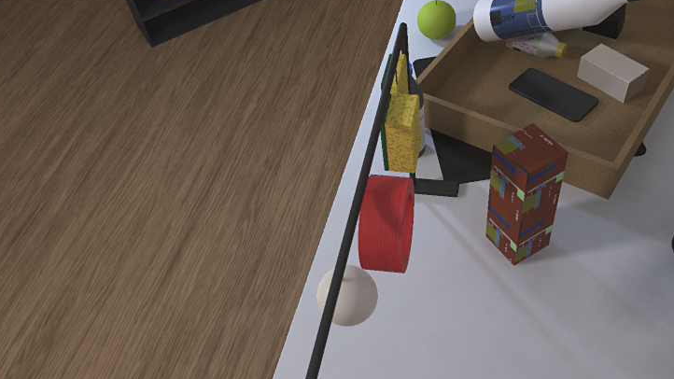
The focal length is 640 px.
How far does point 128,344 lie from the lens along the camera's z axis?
1.949m

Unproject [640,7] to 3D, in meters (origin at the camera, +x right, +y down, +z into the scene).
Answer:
(0.659, -0.396, 1.382)

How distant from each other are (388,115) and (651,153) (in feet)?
1.957

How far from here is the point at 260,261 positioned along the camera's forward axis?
2.084 meters

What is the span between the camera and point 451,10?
4.455 ft

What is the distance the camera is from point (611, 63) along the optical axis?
120.7 cm

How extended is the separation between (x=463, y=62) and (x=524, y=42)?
0.127m

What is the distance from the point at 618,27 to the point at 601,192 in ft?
1.378

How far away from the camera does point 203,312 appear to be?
1.989m

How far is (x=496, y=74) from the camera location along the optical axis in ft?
4.277

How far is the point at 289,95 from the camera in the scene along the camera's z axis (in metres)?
2.598

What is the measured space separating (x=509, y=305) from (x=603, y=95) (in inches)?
19.93

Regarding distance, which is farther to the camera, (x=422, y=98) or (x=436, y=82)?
(x=436, y=82)

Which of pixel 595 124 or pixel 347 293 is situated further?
pixel 595 124

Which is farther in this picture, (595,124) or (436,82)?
(436,82)

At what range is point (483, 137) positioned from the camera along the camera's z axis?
3.789 feet

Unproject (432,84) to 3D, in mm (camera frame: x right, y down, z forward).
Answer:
(188, -207, 1258)
